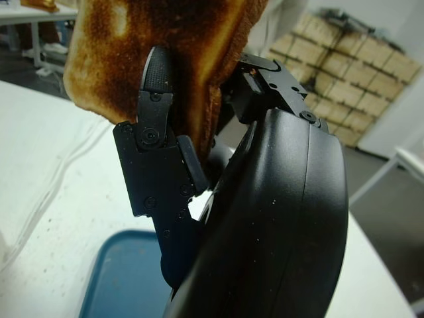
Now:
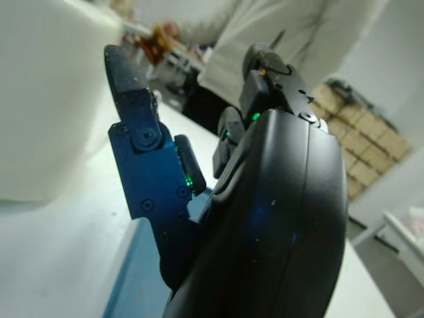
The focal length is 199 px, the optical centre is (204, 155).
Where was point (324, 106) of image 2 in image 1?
[321, 42]
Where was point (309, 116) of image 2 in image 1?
on the gripper
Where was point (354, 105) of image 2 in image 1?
[353, 34]
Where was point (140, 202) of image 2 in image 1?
on the gripper
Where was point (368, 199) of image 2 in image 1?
[380, 130]
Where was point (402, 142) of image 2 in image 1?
[410, 63]
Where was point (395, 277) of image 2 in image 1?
[416, 202]
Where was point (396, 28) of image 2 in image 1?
out of view
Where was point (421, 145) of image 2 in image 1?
out of view
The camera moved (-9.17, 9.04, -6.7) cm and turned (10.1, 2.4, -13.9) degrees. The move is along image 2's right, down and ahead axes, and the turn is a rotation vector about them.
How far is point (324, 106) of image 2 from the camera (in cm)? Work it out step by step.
Match in image 1: (321, 42)
Lens distortion: small
Without the rotation = (321, 42) rotated by (-10.1, -2.4, 13.9) degrees = (320, 113)
Disparity in y = 113 − 106 = 7 px, too small to triangulate
Depth ≈ 263.3 cm
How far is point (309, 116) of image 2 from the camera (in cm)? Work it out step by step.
Match in image 1: it moves with the camera, so can't triangulate
Depth ≈ 8.3 cm
